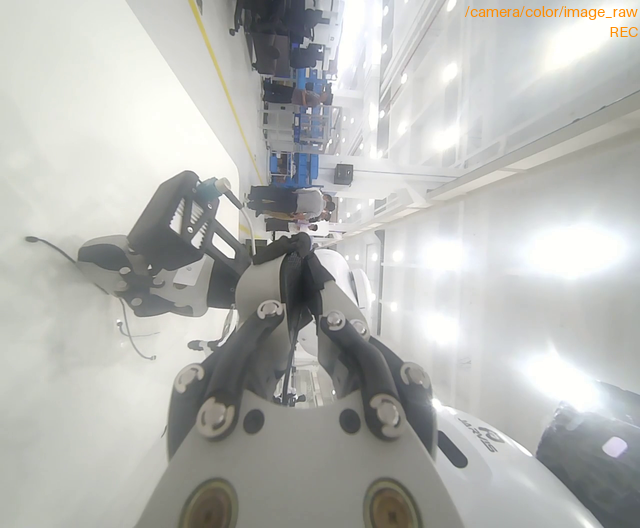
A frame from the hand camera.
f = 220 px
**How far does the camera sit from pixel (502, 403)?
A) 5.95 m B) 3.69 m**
B

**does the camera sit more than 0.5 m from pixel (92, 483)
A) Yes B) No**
B

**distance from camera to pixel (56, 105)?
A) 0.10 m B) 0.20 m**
B

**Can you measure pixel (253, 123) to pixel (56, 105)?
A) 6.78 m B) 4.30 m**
B

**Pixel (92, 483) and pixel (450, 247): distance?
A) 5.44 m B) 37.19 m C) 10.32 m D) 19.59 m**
A

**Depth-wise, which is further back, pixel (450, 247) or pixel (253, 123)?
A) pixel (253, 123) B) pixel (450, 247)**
B

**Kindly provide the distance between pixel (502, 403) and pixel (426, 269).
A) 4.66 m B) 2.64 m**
B

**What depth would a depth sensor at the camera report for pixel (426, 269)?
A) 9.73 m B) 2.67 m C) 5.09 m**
C

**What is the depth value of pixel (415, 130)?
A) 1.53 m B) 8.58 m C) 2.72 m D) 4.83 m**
D

